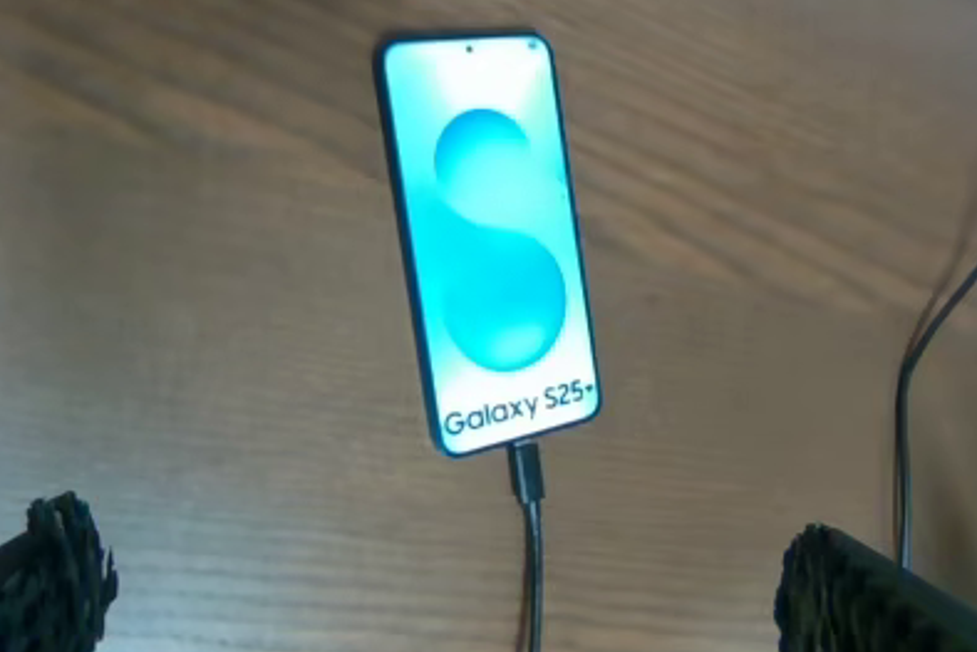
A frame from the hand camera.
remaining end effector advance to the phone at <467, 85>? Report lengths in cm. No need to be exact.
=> around 24 centimetres
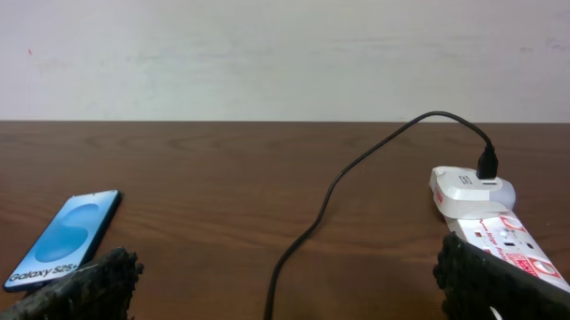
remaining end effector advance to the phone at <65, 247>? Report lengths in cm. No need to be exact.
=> around 19 centimetres
